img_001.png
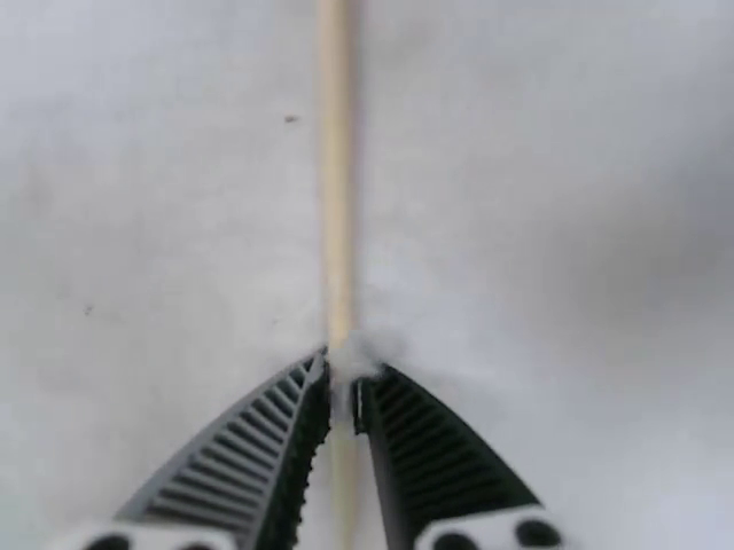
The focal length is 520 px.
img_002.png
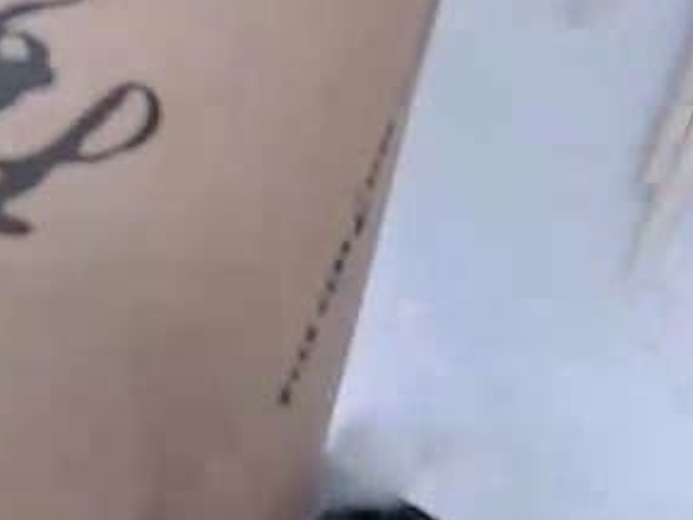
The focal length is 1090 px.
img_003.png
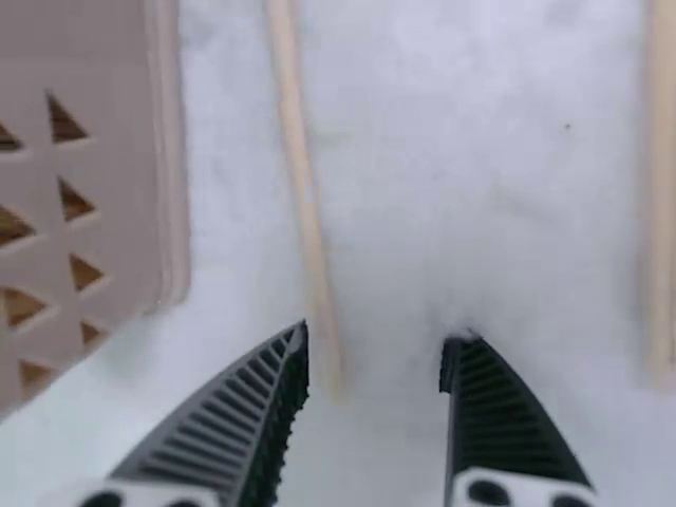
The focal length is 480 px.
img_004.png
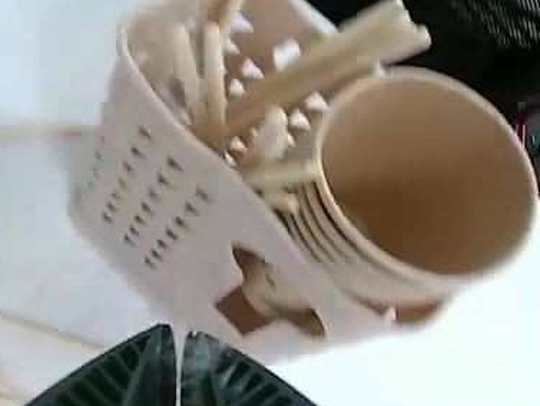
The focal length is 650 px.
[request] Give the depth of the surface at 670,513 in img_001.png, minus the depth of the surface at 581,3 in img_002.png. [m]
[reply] -0.101 meters
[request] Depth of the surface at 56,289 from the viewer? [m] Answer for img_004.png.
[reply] 0.338 meters
